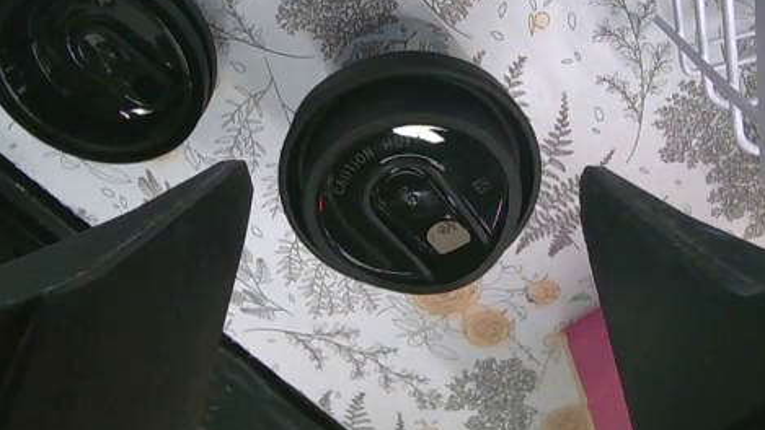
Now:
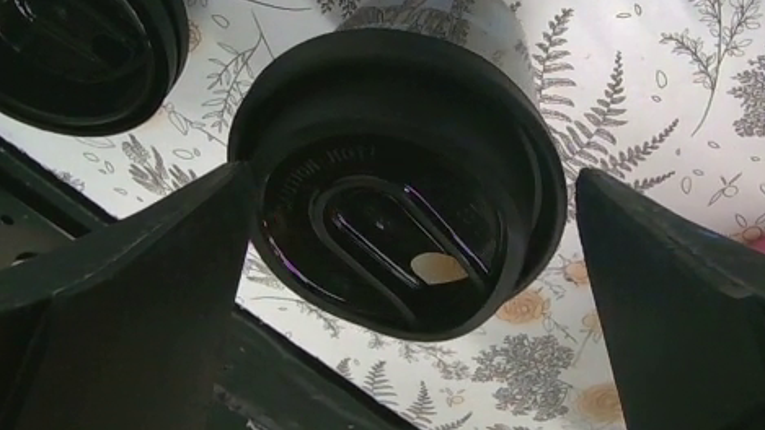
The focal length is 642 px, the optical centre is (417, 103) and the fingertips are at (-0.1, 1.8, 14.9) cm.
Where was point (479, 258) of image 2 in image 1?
[486, 221]
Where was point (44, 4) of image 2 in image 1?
[95, 49]
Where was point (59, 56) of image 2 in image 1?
[100, 94]
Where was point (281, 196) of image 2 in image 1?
[338, 180]
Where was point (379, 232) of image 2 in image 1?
[407, 207]
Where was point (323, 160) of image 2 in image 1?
[378, 148]
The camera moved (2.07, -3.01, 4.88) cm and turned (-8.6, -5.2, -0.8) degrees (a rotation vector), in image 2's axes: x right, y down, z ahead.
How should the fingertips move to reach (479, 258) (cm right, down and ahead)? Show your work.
Match in image 1: (486, 221)
Lens distortion: small
With the camera's turn undone = (486, 221) rotated by (8.6, 5.2, 0.8) degrees = (543, 126)
Disparity in y = 126 - 258 = -132 px
Pixels from centre = 126 - 103 = 23 px
Depth = (focal length · move down - pixels from centre · move ahead) / disparity = (642 · (-3.01) - 23 · 4.88) / (-132) = (-1932.42 - 112.24) / (-132) = -2044.66 / (-132) = 15.5 cm
Right of the camera = (x - centre x) · depth / focal length = (479 - 417) · 15.5 / 642 = 1.5 cm
Down from the camera = (y - centre y) · depth / focal length = (258 - 103) · 15.5 / 642 = 3.7 cm
From the fingertips = (right, down, depth) - fingertips = (1.5, 3.7, 15.5) - (-0.1, 1.8, 14.9) = (1.6, 1.9, 0.6) cm
Would closing now pinch that exact spot? maybe
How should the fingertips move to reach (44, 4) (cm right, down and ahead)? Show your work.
Match in image 1: (95, 49)
Lens distortion: small
With the camera's turn undone = (95, 49) rotated by (8.6, 5.2, 0.8) degrees = (160, -50)
Disparity in x = 160 - 44 = 116 px
Pixels from centre = 160 - 417 = -257 px
Depth = (focal length · move right - pixels from centre · move ahead) / disparity = (642 · 2.07 - (-257) · 4.88) / 116 = (1328.94 - (-1254.16)) / 116 = 2583.1 / 116 = 22.3 cm
Right of the camera ≈ -13.2 cm
Down from the camera ≈ -3.5 cm
From the fingertips = (right, down, depth) - fingertips = (-13.2, -3.5, 22.3) - (-0.1, 1.8, 14.9) = (-13.1, -5.3, 7.4) cm
Would closing now pinch that exact spot? no
